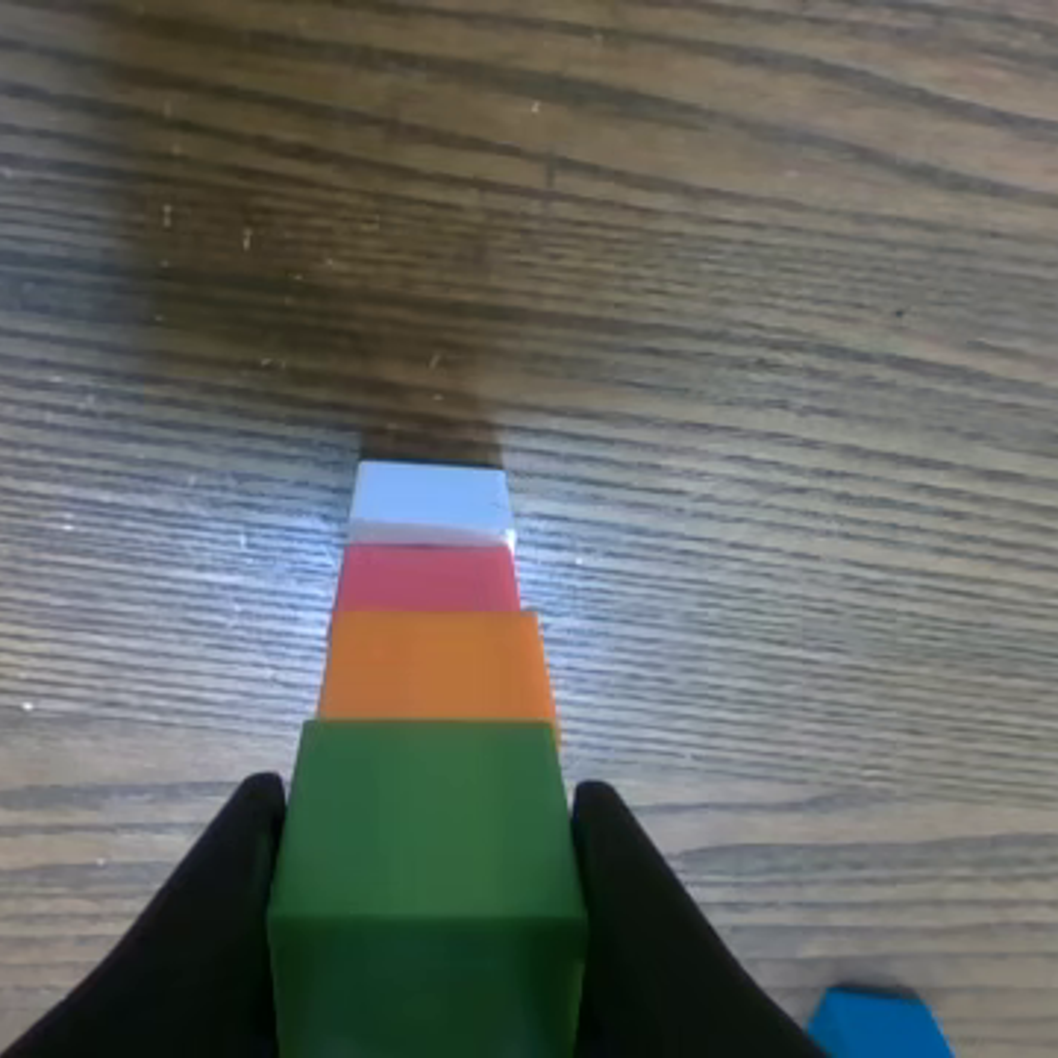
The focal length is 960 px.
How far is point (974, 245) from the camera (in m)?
0.156
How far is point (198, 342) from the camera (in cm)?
16.2
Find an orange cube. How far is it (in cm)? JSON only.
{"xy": [433, 674], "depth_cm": 10.9}
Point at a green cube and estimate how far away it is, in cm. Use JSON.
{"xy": [424, 865], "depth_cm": 8.4}
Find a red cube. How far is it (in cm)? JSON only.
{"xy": [433, 577], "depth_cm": 13.8}
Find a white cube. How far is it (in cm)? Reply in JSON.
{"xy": [433, 504], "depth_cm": 15.6}
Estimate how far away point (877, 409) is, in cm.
16.7
